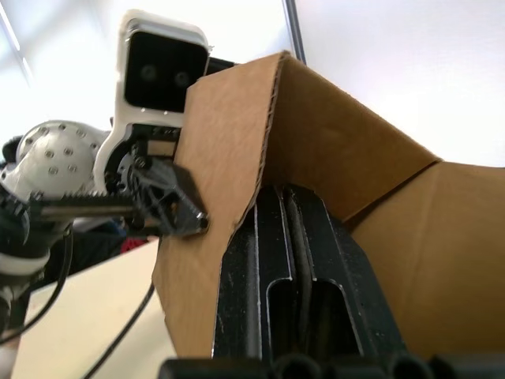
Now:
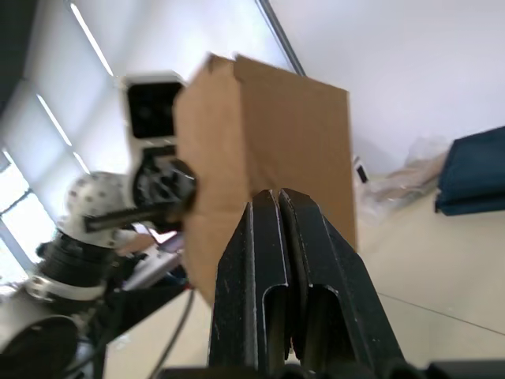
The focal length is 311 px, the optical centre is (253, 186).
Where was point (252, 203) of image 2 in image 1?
on the gripper
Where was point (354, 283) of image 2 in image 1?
on the gripper
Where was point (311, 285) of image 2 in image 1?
on the gripper
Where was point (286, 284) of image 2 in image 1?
on the gripper
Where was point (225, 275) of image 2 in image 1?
on the gripper
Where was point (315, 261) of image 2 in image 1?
on the gripper
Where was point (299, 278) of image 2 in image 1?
on the gripper
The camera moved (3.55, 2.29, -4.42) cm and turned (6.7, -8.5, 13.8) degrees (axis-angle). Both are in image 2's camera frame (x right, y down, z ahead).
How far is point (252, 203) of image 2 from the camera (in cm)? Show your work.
In image 1: it moves with the camera, so can't triangulate
Depth: about 8.1 cm
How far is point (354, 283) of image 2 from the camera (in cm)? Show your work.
In image 1: it moves with the camera, so can't triangulate
Depth: about 6.1 cm
